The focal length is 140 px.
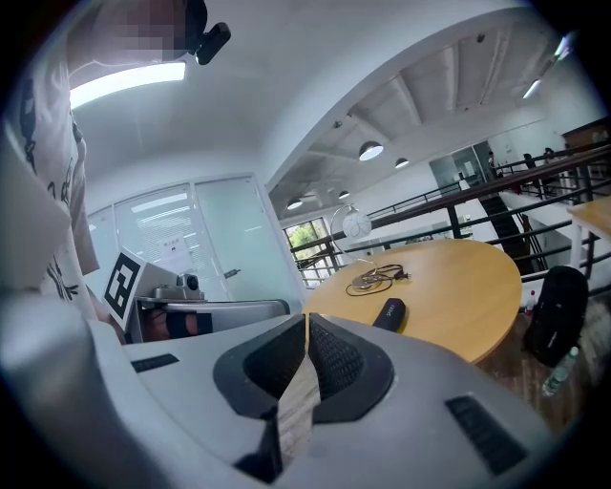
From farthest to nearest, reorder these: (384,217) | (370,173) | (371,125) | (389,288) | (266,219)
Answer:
(370,173) → (371,125) → (266,219) → (384,217) → (389,288)

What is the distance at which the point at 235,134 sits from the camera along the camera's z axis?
2.061 meters

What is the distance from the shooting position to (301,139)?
1510 mm

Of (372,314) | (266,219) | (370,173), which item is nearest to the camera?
(372,314)

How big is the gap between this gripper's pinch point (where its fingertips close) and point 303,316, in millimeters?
6

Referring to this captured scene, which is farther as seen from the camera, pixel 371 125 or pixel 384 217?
pixel 371 125

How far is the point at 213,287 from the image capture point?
1.569 meters

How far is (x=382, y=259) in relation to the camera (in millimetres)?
924

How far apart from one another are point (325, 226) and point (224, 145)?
4937 mm

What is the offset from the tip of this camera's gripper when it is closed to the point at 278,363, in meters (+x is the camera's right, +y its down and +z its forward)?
(-0.009, 0.015, -0.039)

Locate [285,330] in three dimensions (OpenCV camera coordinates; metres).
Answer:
(-0.012, 0.053, 0.079)

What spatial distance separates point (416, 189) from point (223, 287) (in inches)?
270.84

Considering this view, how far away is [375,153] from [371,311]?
312.2 centimetres

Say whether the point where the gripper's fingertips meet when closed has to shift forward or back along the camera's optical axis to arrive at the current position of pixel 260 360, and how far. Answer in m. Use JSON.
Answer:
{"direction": "back", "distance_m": 0.051}

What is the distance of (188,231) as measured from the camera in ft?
4.935

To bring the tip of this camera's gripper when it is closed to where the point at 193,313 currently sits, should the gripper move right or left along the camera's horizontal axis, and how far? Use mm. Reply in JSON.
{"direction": "left", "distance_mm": 85}

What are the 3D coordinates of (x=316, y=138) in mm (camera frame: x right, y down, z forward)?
(120, -1274, 1538)

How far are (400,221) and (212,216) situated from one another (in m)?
2.173

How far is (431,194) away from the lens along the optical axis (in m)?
4.456

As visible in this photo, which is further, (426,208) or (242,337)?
(426,208)

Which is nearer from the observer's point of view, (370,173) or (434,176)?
(434,176)

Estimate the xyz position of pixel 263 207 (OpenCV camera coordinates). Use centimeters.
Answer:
(-68.8, -56.2, 219.2)

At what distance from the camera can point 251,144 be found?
2226 millimetres

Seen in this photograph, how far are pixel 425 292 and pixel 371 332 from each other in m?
0.543

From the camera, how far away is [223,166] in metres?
1.905

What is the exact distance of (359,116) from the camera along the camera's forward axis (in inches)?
118.51

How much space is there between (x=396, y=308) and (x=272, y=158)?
7.737 ft
